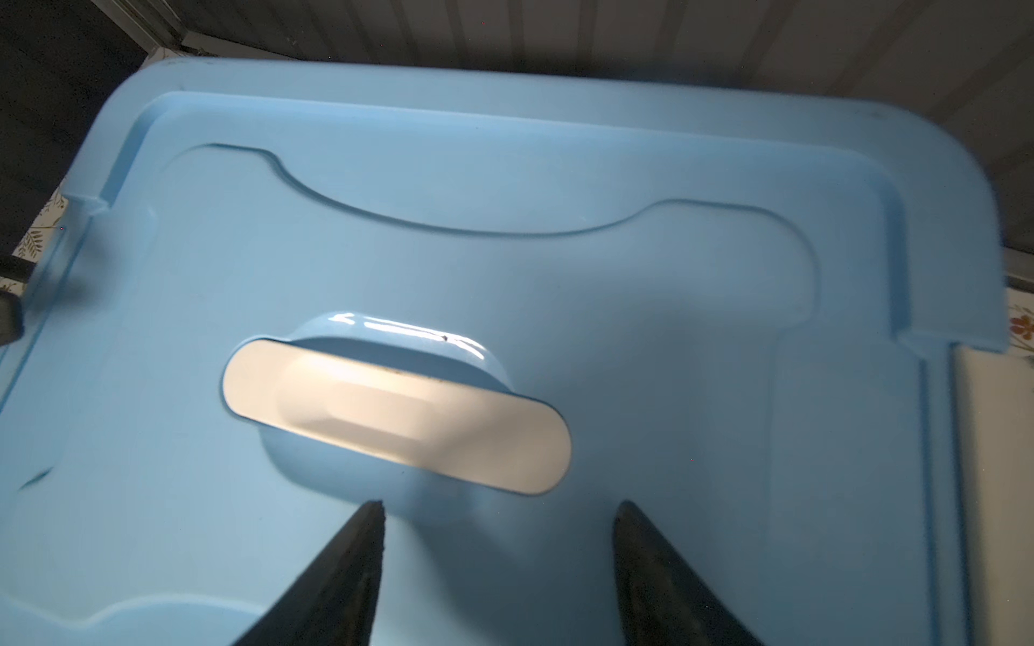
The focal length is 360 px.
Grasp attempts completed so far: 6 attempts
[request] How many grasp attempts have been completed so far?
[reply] 6 attempts
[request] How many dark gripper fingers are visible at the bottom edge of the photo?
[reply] Two
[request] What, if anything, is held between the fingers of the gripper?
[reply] The gripper is not holding anything between its fingers.
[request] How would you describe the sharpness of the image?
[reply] Slightly soft and blurry
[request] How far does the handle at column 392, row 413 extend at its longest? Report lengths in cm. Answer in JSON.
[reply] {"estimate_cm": 11}
